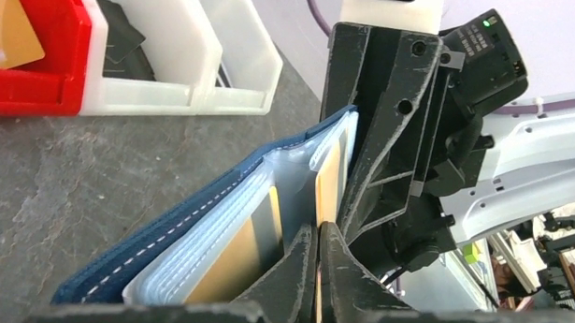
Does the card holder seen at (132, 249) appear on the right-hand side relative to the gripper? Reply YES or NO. NO.
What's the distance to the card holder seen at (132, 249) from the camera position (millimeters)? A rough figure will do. ~84 mm.
